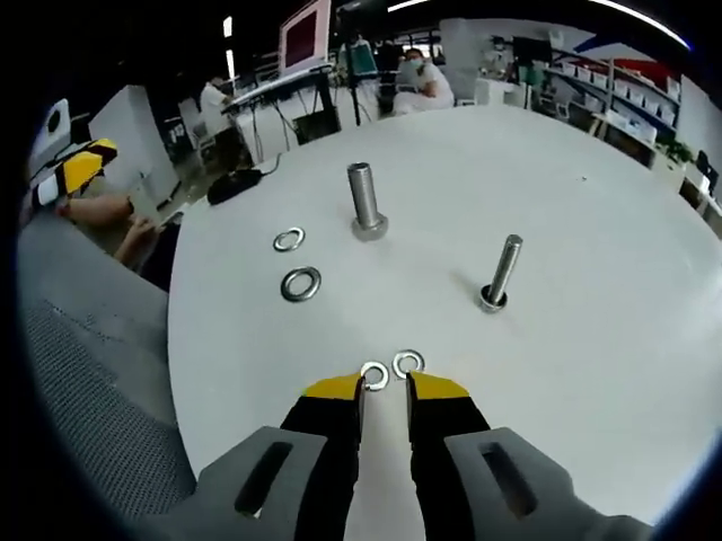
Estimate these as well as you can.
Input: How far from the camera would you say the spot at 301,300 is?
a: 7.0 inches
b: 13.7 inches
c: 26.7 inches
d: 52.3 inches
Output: a: 7.0 inches
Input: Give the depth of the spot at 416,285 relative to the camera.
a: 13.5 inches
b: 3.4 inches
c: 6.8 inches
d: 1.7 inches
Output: c: 6.8 inches
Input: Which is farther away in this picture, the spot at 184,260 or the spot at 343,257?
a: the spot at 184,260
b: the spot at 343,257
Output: a: the spot at 184,260
